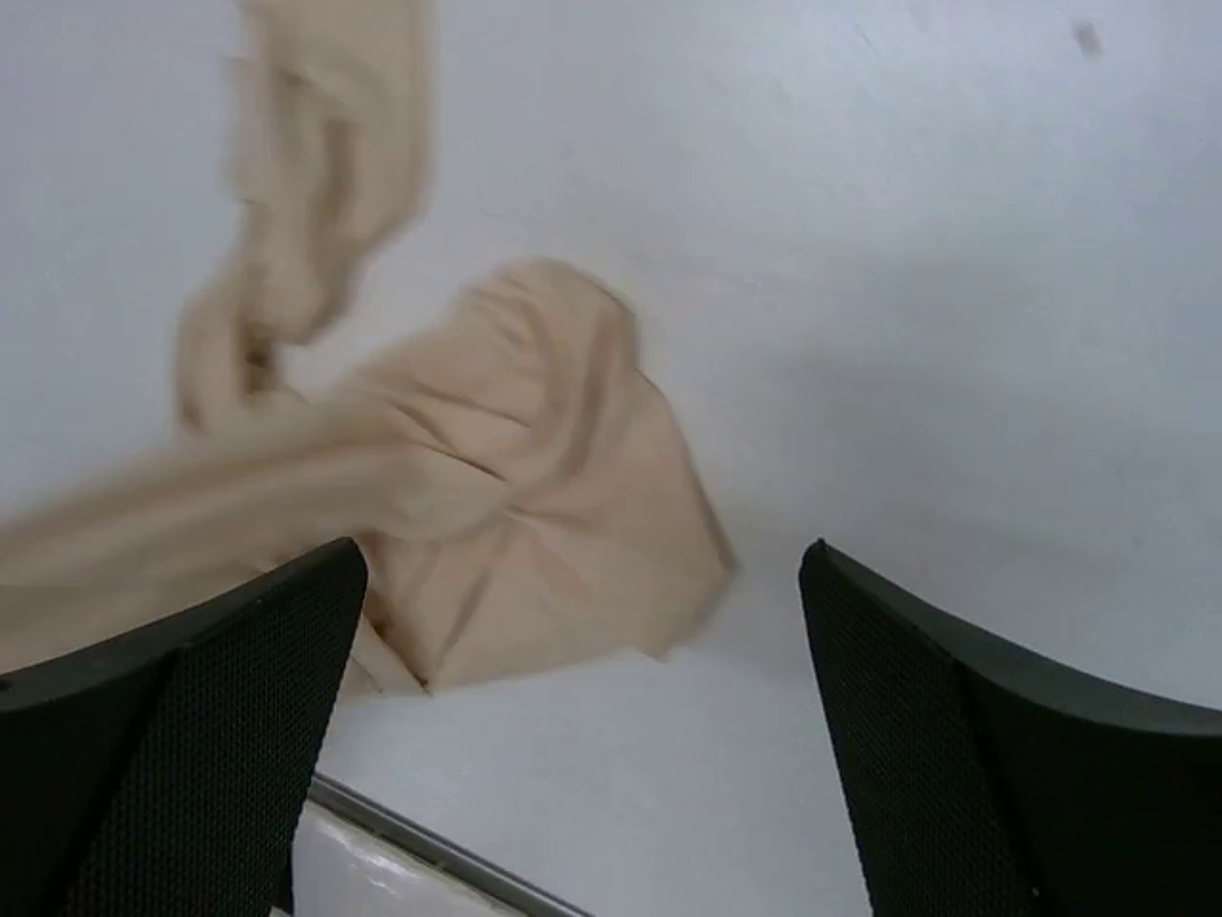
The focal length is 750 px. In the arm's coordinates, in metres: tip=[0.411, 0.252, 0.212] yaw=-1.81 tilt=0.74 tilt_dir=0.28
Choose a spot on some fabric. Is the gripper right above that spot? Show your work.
Fabric: pixel (503, 463)
Where the gripper would land: (787, 399)
Offset right in the picture ≈ -0.144 m
Offset up in the picture ≈ -0.044 m
Picture right, in the arm's axes = (cos(yaw), sin(yaw)) = (cos(-1.81), sin(-1.81)) = (-0.237, -0.972)
Picture up, in the arm's axes = (-sin(yaw), cos(yaw)) = (0.972, -0.237)
Move = offset right * picture right + offset up * picture up = -0.144 * (-0.237, -0.972) + (-0.044) * (0.972, -0.237) = (-0.009, 0.150) m
Goal = tip + move = (0.411, 0.252) + (-0.009, 0.150) = (0.402, 0.402) m
Distance to move = sqrt((-0.009)^2 + 0.150^2) = 0.150 m
Lined up (within 0.02 m)? 0.150 >= 0.02, so no
